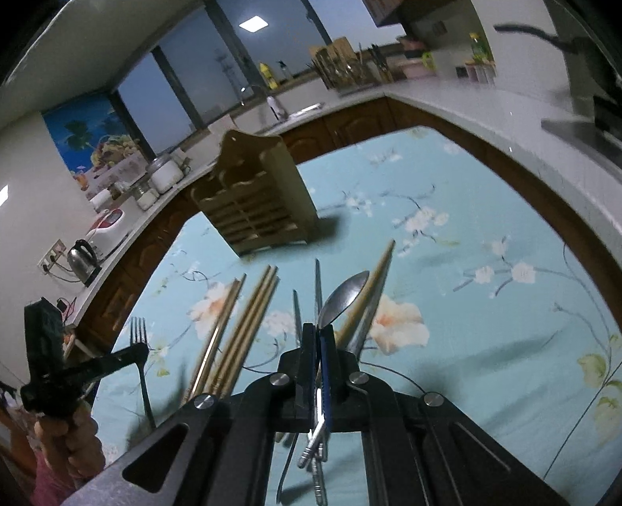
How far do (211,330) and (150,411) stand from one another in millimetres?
151

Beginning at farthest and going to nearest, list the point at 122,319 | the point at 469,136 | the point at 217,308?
the point at 122,319
the point at 469,136
the point at 217,308

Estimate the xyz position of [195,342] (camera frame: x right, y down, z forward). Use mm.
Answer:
(-157, 119, 289)

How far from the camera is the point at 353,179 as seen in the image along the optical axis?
432 millimetres

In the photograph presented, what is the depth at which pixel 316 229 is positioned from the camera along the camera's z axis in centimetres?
36.0

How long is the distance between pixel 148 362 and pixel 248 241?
262mm

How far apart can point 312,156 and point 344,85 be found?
0.589 m

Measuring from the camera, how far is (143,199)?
1.592 metres

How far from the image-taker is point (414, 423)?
0.186 feet

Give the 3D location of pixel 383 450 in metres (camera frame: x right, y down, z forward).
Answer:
(0.018, 0.048, 0.044)

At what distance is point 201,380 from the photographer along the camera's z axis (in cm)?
23.2

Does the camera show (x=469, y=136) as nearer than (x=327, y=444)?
No

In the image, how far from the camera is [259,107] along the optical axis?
1.602 m

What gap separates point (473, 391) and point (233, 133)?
40.7 cm

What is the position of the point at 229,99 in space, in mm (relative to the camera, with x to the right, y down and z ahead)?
(-691, -1318, 1699)

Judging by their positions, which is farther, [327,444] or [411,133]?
[411,133]

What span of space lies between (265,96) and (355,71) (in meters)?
0.695

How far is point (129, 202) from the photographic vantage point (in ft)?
5.189

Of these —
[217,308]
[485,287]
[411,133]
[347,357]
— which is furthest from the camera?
[411,133]

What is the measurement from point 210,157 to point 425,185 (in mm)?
2009

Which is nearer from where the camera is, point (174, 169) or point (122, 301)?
point (122, 301)

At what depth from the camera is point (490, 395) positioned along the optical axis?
0.112m

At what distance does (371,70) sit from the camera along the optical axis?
4.246 ft
